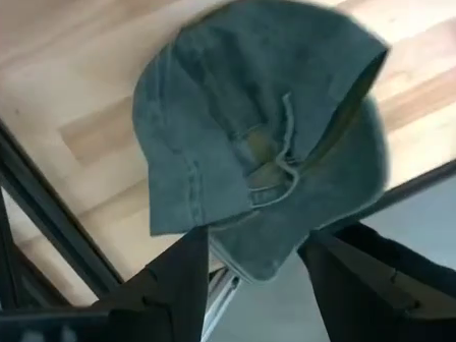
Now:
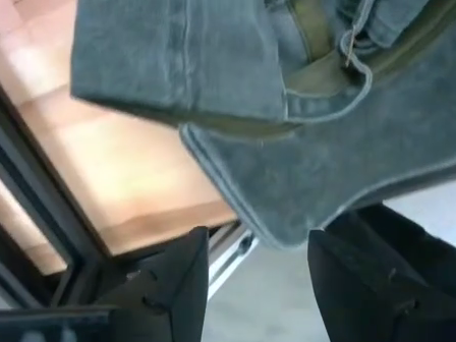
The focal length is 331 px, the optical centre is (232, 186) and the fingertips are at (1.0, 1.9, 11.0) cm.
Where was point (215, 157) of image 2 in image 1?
[216, 242]
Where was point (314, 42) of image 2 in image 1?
[261, 155]
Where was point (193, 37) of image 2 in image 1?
[200, 190]
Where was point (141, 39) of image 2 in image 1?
[177, 200]
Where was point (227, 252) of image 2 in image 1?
[223, 290]
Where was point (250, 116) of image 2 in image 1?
[232, 215]
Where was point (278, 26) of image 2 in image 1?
[239, 150]
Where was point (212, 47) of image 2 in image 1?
[207, 186]
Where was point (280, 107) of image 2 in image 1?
[247, 203]
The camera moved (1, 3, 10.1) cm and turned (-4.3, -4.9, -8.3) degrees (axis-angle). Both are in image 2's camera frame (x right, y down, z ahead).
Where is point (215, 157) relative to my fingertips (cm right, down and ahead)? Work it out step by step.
Same point in image 1: (216, 242)
Lens distortion: small
Corrected for the turn = (216, 242) rotated by (4.3, 4.9, 8.3) degrees = (238, 216)
Disparity in y = 216 - 157 = 59 px
Pixels from centre = 216 - 186 = 30 px
Depth = (focal length · move down - pixels from centre · move ahead) / disparity = (331 · 3 - 30 · 10.1) / 59 = (993 - 303) / 59 = 690 / 59 = 11.7 cm
Right of the camera = (x - centre x) · depth / focal length = (215 - 232) · 11.7 / 331 = -0.6 cm
Down from the camera = (y - centre y) · depth / focal length = (157 - 186) · 11.7 / 331 = -1.0 cm
Offset = (right, down, depth) - fingertips = (-0.6, -1.0, 11.7) - (1.0, 1.9, 11.0) = (-1.6, -2.9, 0.7) cm
Between the fingers? no
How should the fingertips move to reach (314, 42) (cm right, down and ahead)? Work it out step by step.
Same point in image 1: (261, 155)
Lens distortion: small
Corrected for the turn = (261, 155) rotated by (4.3, 4.9, 8.3) degrees = (296, 136)
Disparity in y = 136 - 42 = 94 px
Pixels from centre = 136 - 186 = -50 px
Depth = (focal length · move down - pixels from centre · move ahead) / disparity = (331 · 3 - (-50) · 10.1) / 94 = (993 - (-505)) / 94 = 1498 / 94 = 15.9 cm
Right of the camera = (x - centre x) · depth / focal length = (314 - 232) · 15.9 / 331 = 3.9 cm
Down from the camera = (y - centre y) · depth / focal length = (42 - 186) · 15.9 / 331 = -6.9 cm
Offset = (right, down, depth) - fingertips = (3.9, -6.9, 15.9) - (1.0, 1.9, 11.0) = (2.9, -8.8, 4.9) cm
Between the fingers? no
